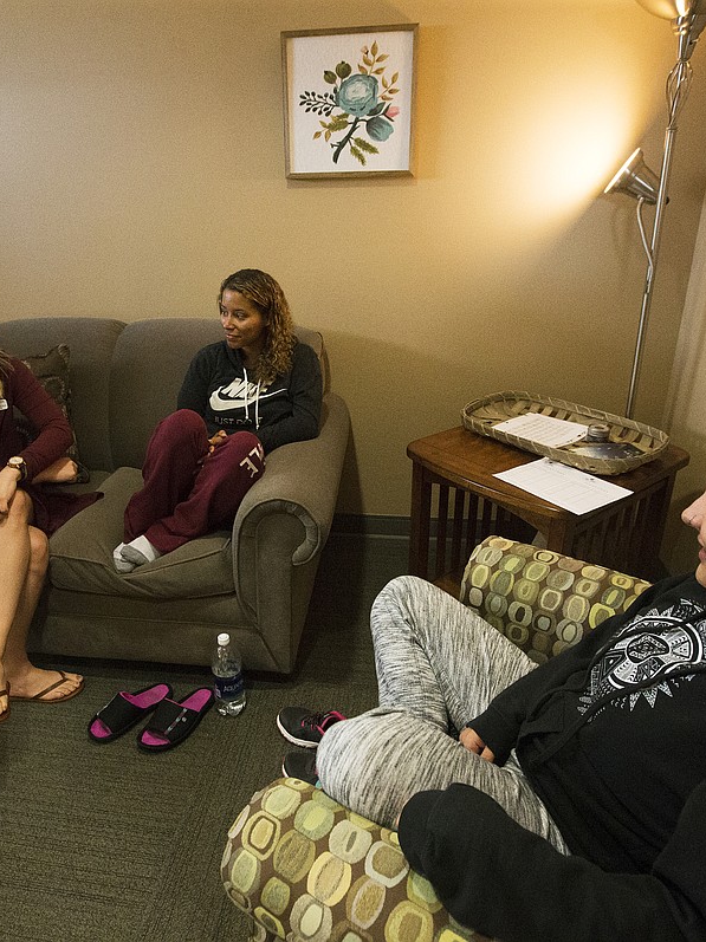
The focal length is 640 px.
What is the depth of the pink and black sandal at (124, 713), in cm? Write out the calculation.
Edges: (91, 740), (164, 683)
Physical size across the line of sight: about 24.9 cm
Size in pixels = sqrt((164 - 91)^2 + (740 - 683)^2) = 93 px
Distance = focal length * physical size / size in pixels = 640 * 24.9 / 93 = 171.4 cm
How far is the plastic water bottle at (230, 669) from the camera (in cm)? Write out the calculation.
Edges: (223, 632), (233, 716)
Physical size across the line of sight: about 23.1 cm
Size in pixels = sqrt((233 - 223)^2 + (716 - 632)^2) = 85 px
Distance = focal length * physical size / size in pixels = 640 * 23.1 / 85 = 173.9 cm
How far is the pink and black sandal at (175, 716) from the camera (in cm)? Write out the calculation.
Edges: (203, 687), (153, 752)
Physical size across the line of sight: about 21.5 cm
Size in pixels = sqrt((203 - 153)^2 + (752 - 687)^2) = 82 px
Distance = focal length * physical size / size in pixels = 640 * 21.5 / 82 = 167.8 cm
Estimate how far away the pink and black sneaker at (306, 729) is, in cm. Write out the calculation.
Edges: (279, 711), (345, 719)
Physical size across the line of sight: about 17.0 cm
Size in pixels = sqrt((345 - 279)^2 + (719 - 711)^2) = 66 px
Distance = focal length * physical size / size in pixels = 640 * 17.0 / 66 = 164.8 cm
